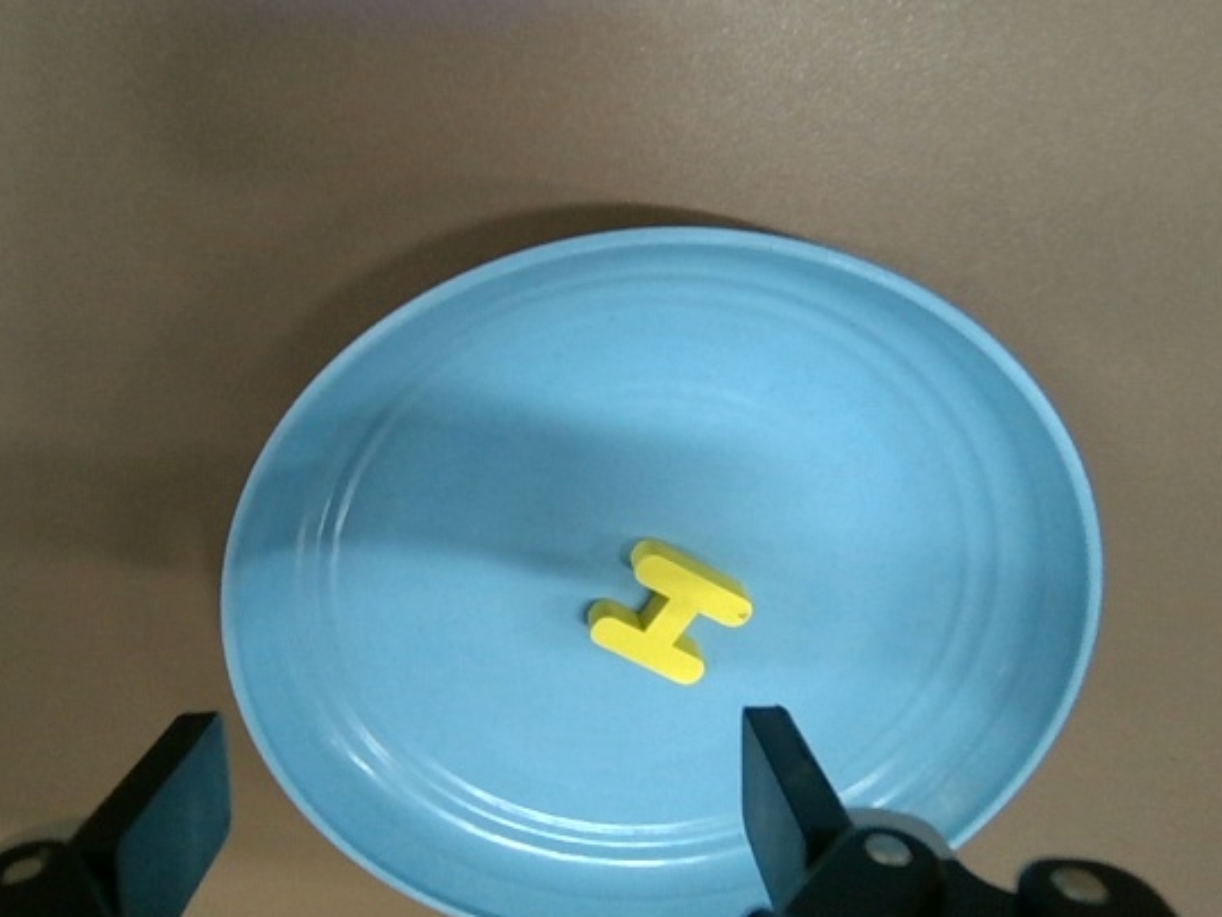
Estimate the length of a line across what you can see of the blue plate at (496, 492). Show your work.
Actual span ≈ 19.1 cm
Edges: (255, 741), (1058, 421)
Span in pixels = sqrt((1058 - 255)^2 + (741 - 421)^2) = 864 px
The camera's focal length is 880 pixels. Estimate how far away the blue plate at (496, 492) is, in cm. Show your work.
Depth = focal length * actual span / span in pixels = 880 * 19.1 / 864 = 19.5 cm
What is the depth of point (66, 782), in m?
0.245
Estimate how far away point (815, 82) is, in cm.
17.5
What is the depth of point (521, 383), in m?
0.193
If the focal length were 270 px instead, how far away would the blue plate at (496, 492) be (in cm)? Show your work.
Depth = focal length * actual span / span in pixels = 270 * 19.1 / 864 = 6.0 cm
